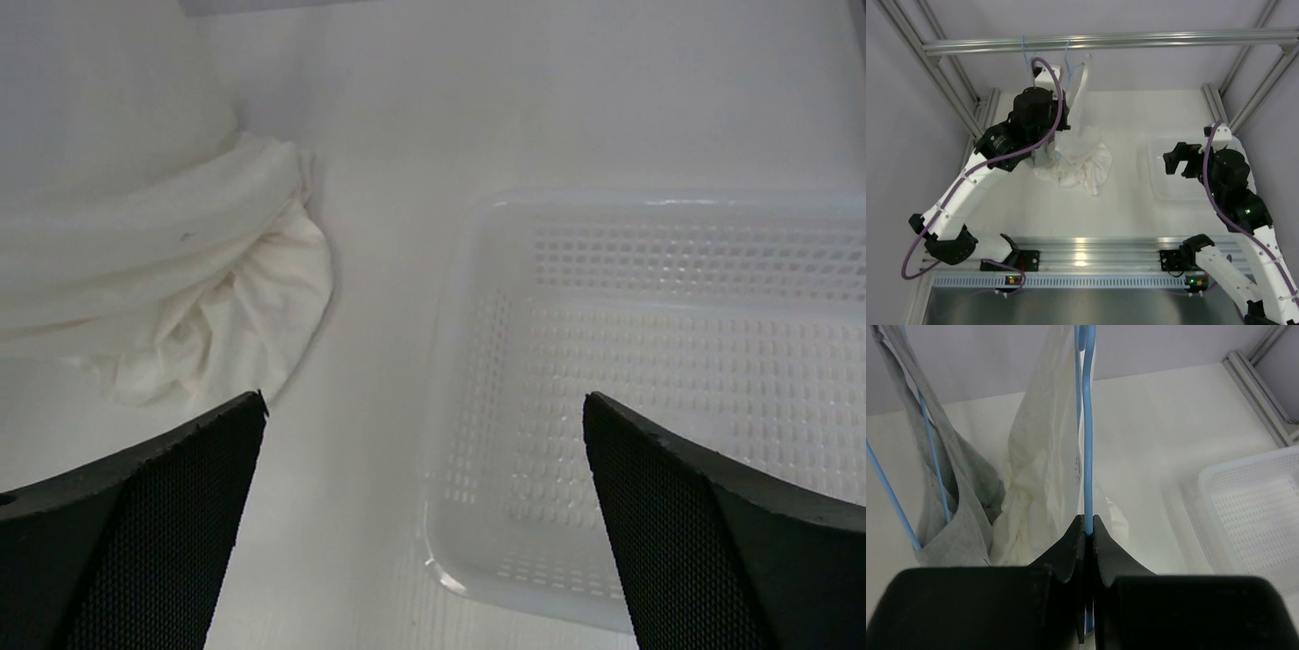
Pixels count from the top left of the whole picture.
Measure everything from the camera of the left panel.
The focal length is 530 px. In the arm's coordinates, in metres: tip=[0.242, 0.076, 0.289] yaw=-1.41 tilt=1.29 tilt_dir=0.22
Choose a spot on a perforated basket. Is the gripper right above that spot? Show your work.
Perforated basket: pixel (703, 339)
Spot straight below the gripper: (500, 499)
Gap right in the picture ≈ 0.164 m
Gap up in the picture ≈ 0.114 m
Picture right, in the arm's axes = (cos(yaw), sin(yaw)) = (cos(-1.41), sin(-1.41)) = (0.160, -0.987)
Picture up, in the arm's axes = (-sin(yaw), cos(yaw)) = (0.987, 0.160)
Move = gap right × picture right + gap up × picture up = 0.164 × (0.160, -0.987) + 0.114 × (0.987, 0.160) = (0.139, -0.144) m
Goal = tip + move = (0.242, 0.076) + (0.139, -0.144) = (0.381, -0.068) m
Distance to move = √(0.139² + (-0.144)²) = 0.200 m
Lined up (within 0.02 m)? 0.200 ≥ 0.02, so no
